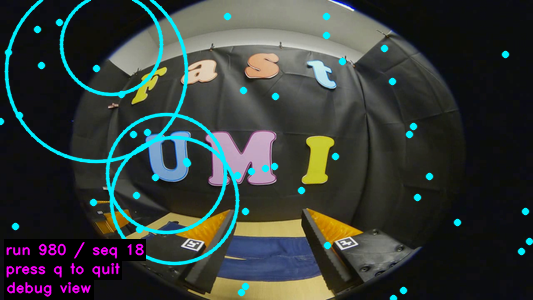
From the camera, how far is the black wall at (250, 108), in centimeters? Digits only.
56.8
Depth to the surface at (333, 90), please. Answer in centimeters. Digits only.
61.1
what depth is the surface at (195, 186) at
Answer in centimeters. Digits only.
57.4
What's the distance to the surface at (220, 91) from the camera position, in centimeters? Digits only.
55.1
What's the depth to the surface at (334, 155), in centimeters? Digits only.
63.6
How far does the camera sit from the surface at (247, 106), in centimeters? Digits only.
56.7
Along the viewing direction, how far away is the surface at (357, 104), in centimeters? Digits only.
62.2
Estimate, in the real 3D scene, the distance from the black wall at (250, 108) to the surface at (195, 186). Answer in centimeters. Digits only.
50.3
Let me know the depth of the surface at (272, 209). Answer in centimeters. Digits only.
63.5
